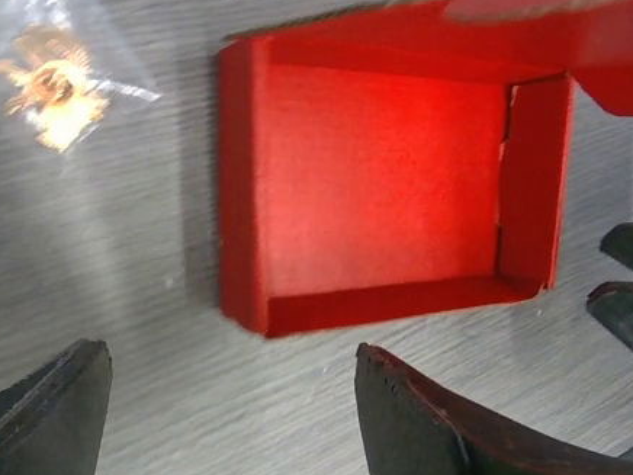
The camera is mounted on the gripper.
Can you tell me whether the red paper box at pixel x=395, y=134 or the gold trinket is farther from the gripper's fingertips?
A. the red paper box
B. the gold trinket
A.
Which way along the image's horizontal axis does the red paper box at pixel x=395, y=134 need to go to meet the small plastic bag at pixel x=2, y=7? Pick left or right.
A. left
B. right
A.
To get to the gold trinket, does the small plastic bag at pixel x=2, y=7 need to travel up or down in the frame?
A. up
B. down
B.
